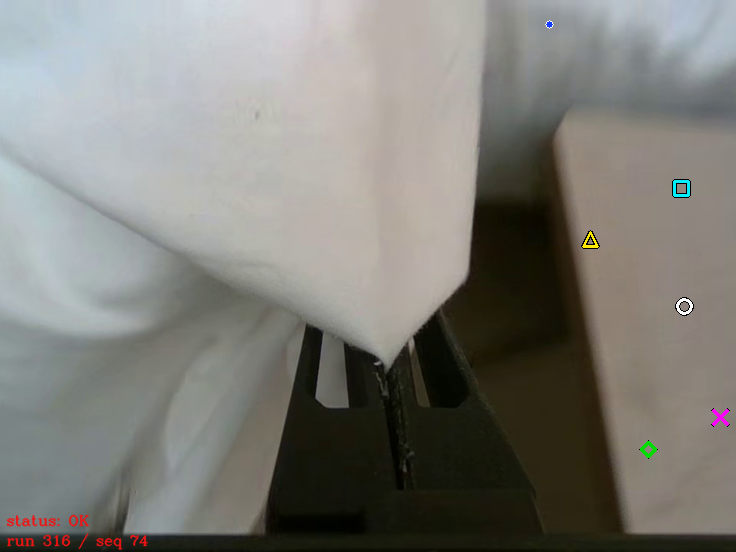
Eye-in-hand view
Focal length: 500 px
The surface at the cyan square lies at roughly 335 mm from the camera.
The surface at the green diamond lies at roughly 269 mm from the camera.
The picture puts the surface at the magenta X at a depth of 284 mm.
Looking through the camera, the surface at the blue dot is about 308 mm away.
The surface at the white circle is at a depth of 304 mm.
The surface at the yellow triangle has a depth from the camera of 304 mm.
